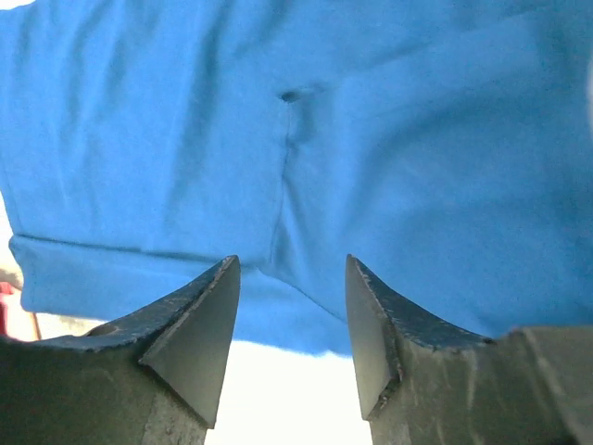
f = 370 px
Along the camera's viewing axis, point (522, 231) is 199 millimetres out.
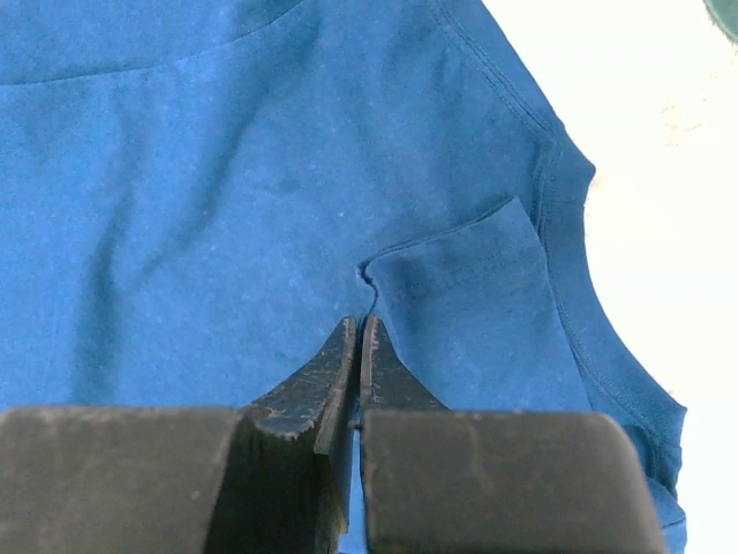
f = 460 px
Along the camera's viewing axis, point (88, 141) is 211 millimetres out.
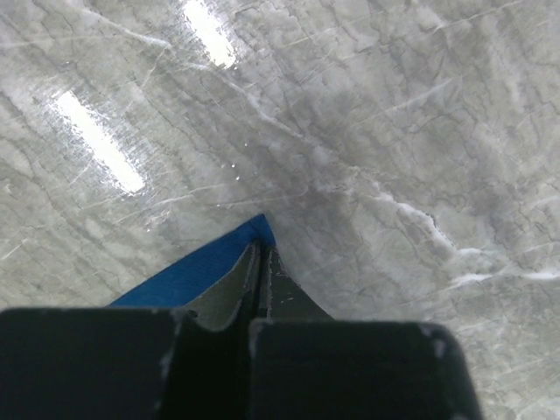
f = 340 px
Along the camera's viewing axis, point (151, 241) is 151 millimetres out.
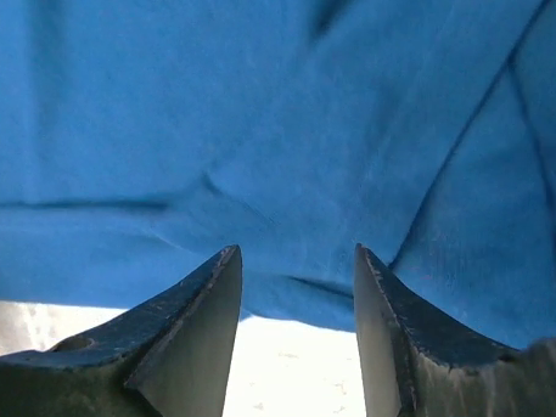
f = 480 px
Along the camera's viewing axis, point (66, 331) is 409 millimetres out.
